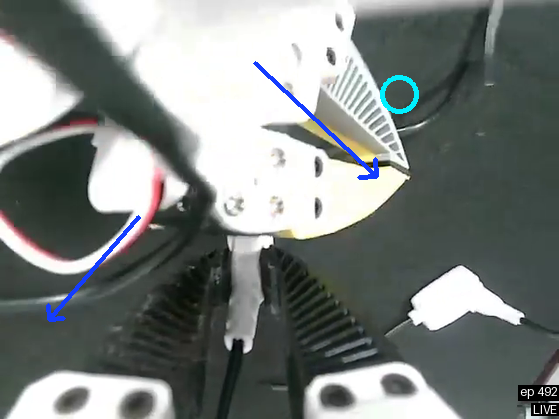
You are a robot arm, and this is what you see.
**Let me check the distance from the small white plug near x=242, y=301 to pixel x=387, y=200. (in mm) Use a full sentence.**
Between the small white plug near x=242, y=301 and pixel x=387, y=200, the distance is 185 millimetres.

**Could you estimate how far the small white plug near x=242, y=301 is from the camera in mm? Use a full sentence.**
The distance from the camera to the small white plug near x=242, y=301 comes out to 129 millimetres.

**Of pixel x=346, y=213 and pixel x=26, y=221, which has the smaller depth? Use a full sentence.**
Weighing pixel x=346, y=213 against pixel x=26, y=221 for camera distance, the nearer is pixel x=346, y=213.

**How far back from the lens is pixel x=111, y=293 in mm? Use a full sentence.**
In camera coordinates, pixel x=111, y=293 has a depth of 254 millimetres.

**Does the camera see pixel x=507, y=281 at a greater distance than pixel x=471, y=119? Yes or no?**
yes

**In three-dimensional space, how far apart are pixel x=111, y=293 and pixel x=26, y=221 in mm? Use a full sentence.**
Measured in 3D, the distance from pixel x=111, y=293 to pixel x=26, y=221 is 66 millimetres.

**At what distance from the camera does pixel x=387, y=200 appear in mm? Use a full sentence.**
Seen from the camera, pixel x=387, y=200 lies at a depth of 286 millimetres.

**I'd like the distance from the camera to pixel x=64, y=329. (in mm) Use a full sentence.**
The scene depth at pixel x=64, y=329 is 253 millimetres.

